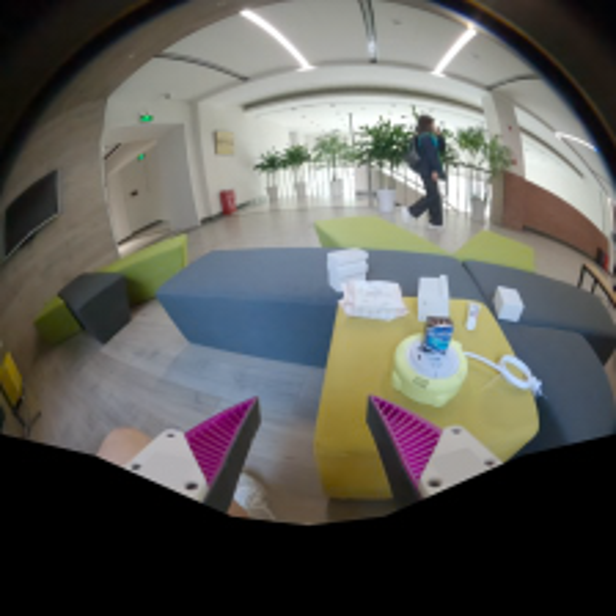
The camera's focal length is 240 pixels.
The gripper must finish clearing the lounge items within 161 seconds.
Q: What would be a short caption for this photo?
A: Gripper facing a lounge seating area
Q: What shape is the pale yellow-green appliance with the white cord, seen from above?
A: Round
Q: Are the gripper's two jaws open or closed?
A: The two jaws are open, with a wide gap between them.
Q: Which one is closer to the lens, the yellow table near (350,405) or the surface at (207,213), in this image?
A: the yellow table near (350,405)
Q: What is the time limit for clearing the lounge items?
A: 161 seconds
